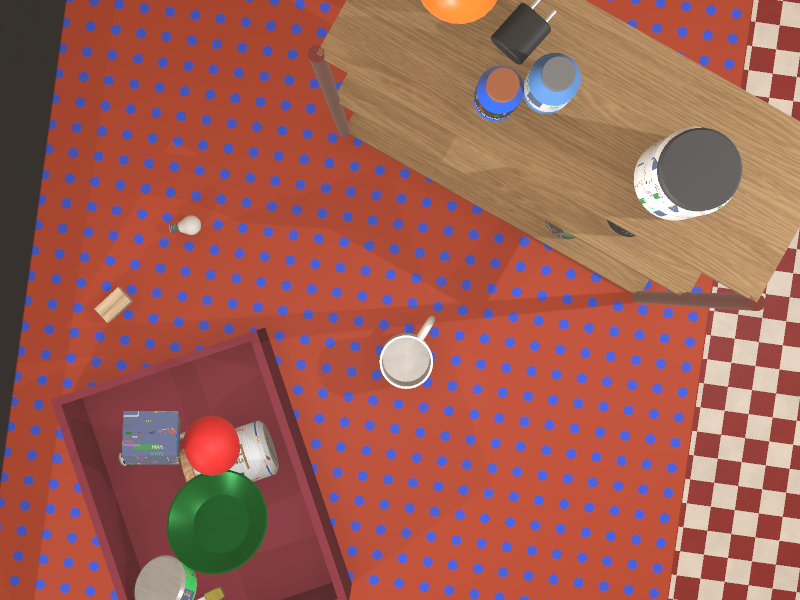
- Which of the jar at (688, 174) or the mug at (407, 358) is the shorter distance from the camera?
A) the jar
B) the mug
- A
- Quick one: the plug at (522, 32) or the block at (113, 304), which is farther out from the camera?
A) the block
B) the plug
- A
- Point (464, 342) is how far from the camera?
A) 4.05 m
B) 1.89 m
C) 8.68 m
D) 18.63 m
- B
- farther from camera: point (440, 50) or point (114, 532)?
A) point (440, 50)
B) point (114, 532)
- B
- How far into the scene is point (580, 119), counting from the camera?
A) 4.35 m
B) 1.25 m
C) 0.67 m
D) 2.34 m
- B
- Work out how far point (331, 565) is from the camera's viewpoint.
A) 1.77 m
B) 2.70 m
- A
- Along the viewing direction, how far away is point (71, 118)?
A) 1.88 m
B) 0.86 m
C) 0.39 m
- A
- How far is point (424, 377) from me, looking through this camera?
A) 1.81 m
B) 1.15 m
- A
